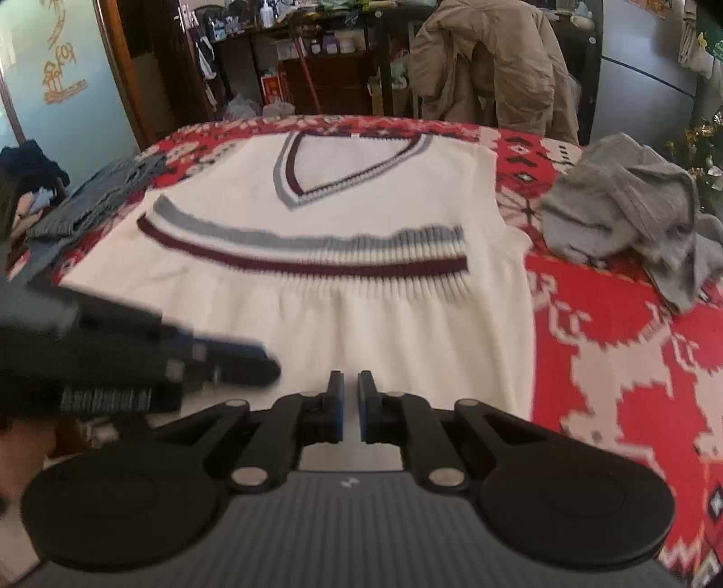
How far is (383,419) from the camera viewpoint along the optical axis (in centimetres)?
8.8

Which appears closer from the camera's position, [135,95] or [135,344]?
[135,344]

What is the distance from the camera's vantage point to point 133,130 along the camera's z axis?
4.760 ft

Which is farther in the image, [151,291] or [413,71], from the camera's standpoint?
[413,71]

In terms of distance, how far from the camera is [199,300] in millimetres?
230

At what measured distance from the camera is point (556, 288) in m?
0.21

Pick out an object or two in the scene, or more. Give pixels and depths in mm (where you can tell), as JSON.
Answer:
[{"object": "red patterned bedspread", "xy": [632, 362], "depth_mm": 157}, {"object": "tan jacket", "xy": [492, 64], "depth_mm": 763}, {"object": "crumpled grey garment", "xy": [632, 213]}]

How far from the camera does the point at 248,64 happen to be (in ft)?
6.47

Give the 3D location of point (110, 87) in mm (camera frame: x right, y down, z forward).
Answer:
(-1281, -1124, 1195)

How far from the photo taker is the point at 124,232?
1.046ft

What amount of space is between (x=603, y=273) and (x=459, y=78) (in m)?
0.96

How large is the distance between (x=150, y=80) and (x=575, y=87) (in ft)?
9.69

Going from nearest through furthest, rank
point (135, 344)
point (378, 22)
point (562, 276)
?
point (135, 344) → point (562, 276) → point (378, 22)

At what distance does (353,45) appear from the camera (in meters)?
1.41

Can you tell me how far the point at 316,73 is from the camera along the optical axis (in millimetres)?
1522

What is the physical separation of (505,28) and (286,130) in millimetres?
717

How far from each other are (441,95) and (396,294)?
1.03 m

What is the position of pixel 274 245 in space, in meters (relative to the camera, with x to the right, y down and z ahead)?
(-0.059, -0.041, 0.266)
